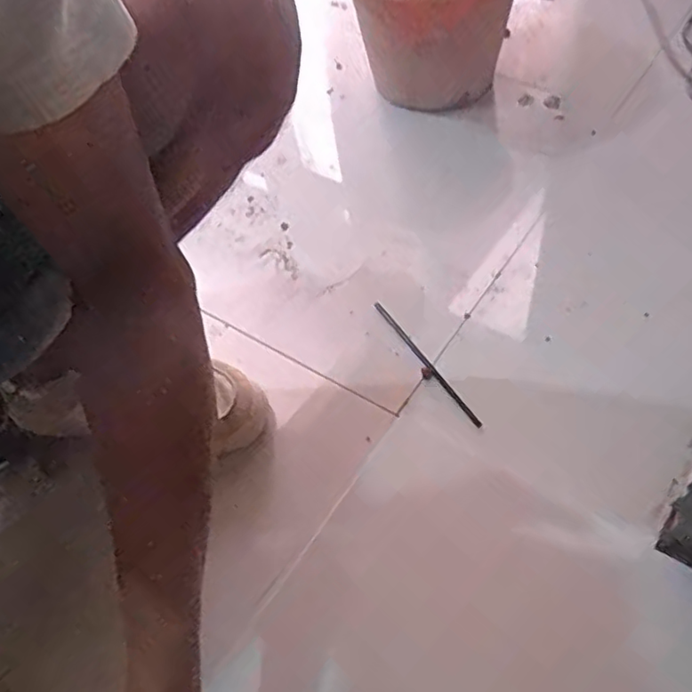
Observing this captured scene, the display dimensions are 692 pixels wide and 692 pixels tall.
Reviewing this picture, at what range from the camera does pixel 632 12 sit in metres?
1.03

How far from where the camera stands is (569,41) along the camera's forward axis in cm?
120.4

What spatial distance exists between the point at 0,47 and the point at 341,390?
45.3 centimetres

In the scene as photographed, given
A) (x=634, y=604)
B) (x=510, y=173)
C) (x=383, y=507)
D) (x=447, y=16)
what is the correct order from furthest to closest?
(x=510, y=173) > (x=447, y=16) > (x=383, y=507) > (x=634, y=604)

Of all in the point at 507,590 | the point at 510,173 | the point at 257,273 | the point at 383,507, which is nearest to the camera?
the point at 507,590

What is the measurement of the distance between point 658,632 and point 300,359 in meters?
0.47

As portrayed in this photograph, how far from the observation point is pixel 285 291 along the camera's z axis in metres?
0.75

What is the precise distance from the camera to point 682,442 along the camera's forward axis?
599mm

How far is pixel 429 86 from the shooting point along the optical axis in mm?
939

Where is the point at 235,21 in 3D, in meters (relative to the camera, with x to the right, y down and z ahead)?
(-0.066, -0.197, 0.394)

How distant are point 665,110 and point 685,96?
0.159ft

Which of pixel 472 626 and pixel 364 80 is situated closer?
pixel 472 626

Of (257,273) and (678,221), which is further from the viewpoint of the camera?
(678,221)

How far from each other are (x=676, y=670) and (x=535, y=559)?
17.2 centimetres

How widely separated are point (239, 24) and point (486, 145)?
67.3cm

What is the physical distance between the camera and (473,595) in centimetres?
63.5

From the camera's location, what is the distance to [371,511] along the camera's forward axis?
689 millimetres

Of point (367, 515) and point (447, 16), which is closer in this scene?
point (367, 515)

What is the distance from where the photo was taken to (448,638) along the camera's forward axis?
25.27 inches

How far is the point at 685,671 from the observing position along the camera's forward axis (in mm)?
527

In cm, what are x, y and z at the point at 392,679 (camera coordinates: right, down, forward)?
(5.5, 38.9, 64.9)

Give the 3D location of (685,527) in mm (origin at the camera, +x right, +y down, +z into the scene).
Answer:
(283, 152, 453)

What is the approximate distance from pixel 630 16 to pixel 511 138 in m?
0.33
